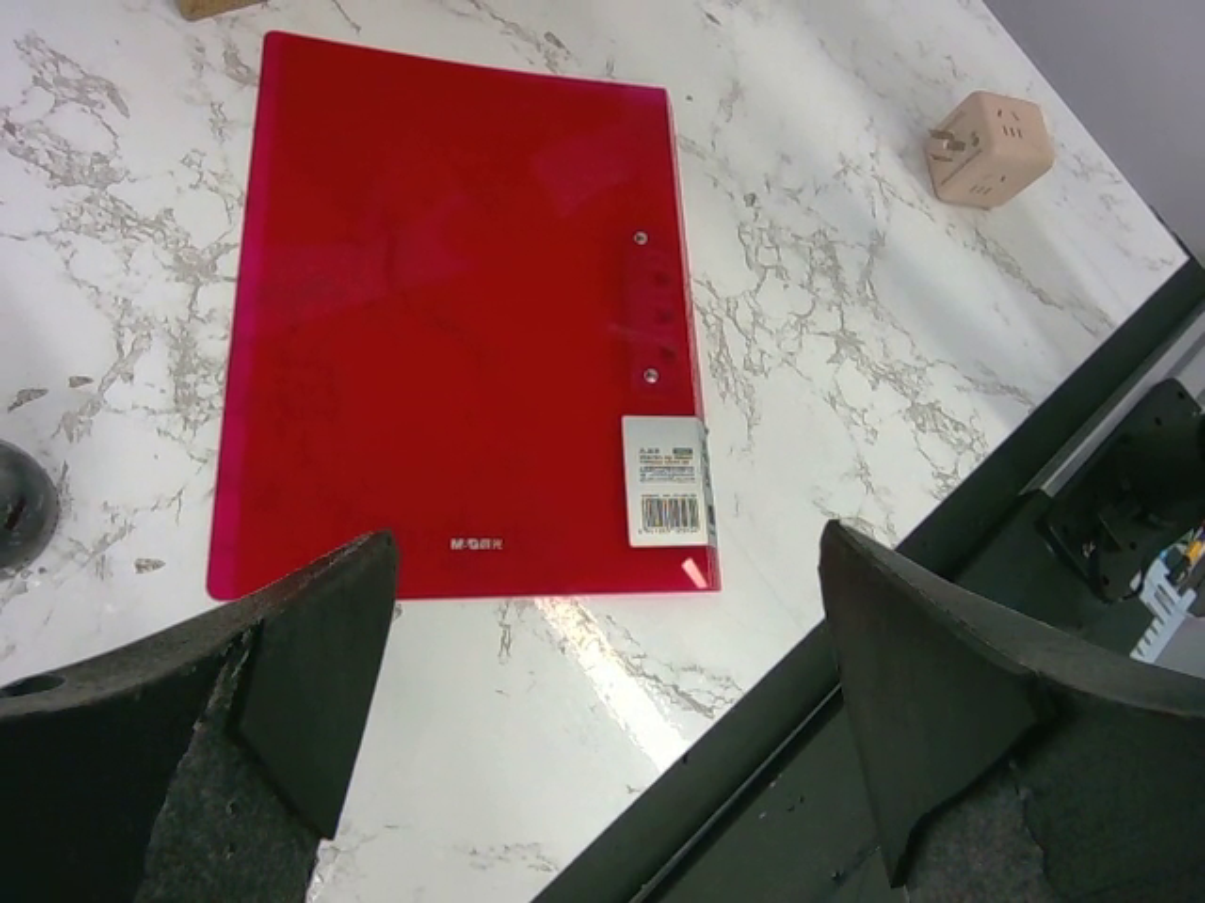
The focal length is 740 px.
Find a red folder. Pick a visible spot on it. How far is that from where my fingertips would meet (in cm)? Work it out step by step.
Where the fingertips would meet: at (604, 547), depth ≈ 14.9 cm
Red folder: at (462, 301), depth ≈ 39.2 cm
Forward = object depth - fingertip depth = 39.2 - 14.9 = 24.3 cm
Right of the fingertips ≈ -7.9 cm
Down from the fingertips ≈ -10.0 cm
Total distance = sqrt(forward^2 + right^2 + down^2) = sqrt(24.3^2 + (-7.9)^2 + (-10.0)^2) = 27.4 cm
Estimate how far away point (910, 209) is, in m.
0.527
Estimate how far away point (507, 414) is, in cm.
38.1
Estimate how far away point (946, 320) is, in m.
0.505
